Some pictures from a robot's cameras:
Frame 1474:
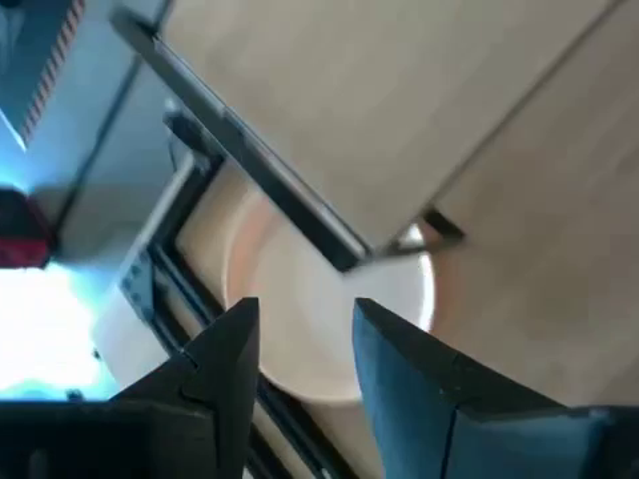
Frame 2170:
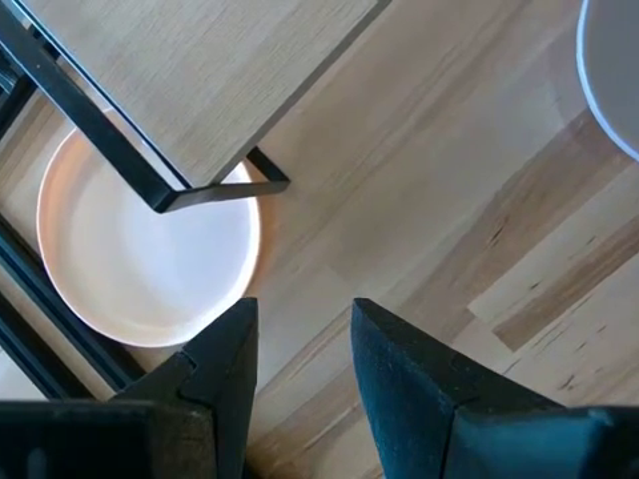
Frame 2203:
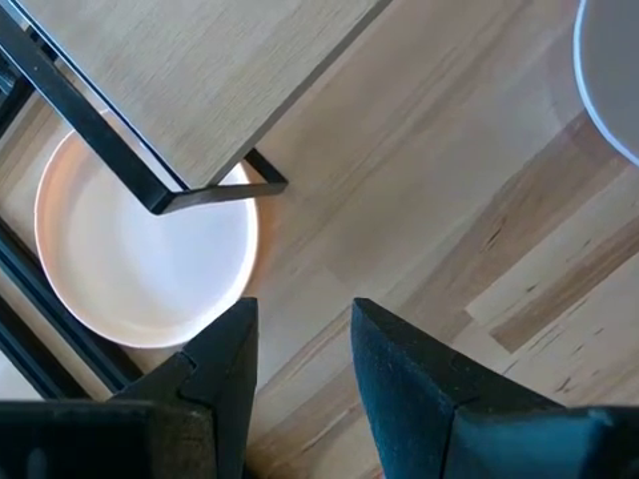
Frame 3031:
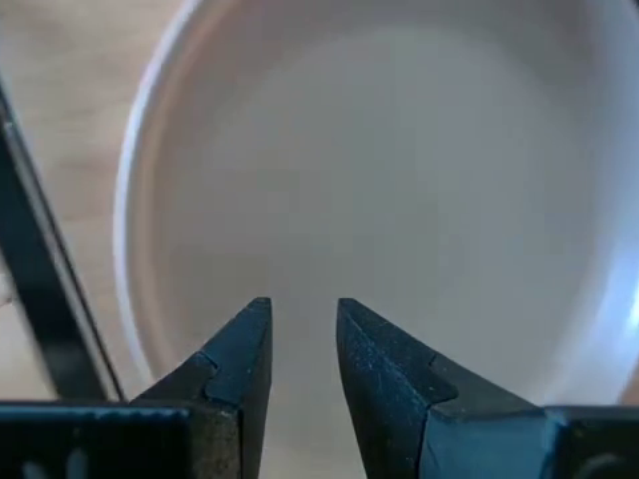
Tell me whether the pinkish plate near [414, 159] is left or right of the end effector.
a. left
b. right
b
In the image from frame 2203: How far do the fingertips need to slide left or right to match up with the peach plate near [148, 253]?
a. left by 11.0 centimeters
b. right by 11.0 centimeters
a
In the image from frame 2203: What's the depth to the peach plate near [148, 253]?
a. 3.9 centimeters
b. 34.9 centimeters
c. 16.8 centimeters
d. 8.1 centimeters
b
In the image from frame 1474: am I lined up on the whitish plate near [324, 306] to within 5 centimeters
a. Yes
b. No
b
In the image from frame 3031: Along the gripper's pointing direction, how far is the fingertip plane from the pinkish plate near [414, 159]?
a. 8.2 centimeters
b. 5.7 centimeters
b
